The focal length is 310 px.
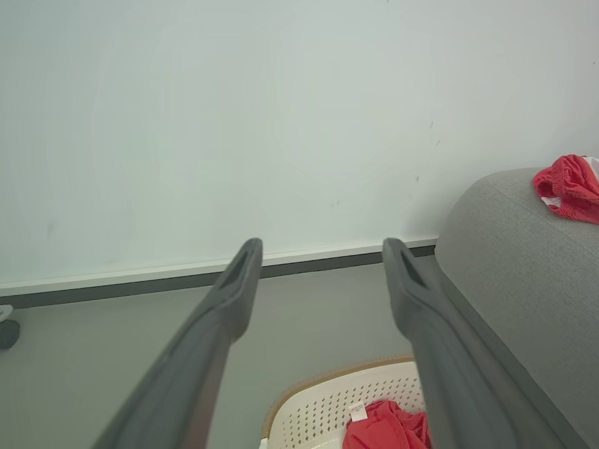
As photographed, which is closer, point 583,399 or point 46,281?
point 583,399

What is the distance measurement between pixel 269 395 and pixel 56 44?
634 millimetres

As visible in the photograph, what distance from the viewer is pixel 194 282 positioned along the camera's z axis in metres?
0.706

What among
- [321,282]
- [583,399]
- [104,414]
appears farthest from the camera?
[321,282]

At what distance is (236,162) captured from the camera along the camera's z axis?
1.922 feet

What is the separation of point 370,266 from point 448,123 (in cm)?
39.5

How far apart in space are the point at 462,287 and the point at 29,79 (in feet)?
2.676

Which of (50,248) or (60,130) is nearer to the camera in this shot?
(60,130)

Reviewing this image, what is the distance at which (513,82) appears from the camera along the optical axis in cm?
61.9

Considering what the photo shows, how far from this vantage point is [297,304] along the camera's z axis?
0.695 meters

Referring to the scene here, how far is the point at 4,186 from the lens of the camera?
516 millimetres

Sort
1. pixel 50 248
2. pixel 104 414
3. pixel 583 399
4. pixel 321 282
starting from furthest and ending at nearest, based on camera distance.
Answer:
1. pixel 321 282
2. pixel 50 248
3. pixel 104 414
4. pixel 583 399

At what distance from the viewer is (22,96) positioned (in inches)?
18.08

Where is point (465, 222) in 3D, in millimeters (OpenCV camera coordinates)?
(336, -4, 584)

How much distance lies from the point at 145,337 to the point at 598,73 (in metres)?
1.168

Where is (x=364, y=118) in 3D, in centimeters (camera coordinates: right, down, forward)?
(13.1, -21.0, 59.5)

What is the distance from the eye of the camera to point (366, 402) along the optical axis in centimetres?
47.4

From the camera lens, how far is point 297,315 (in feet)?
2.196

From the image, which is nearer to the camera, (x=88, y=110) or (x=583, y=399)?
(x=583, y=399)

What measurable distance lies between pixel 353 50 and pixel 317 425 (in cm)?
62.9

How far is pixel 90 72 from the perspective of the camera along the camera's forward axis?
0.464m

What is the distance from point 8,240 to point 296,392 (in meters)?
0.587

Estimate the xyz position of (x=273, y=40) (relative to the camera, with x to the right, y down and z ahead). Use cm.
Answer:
(-4.0, -29.6, 49.4)
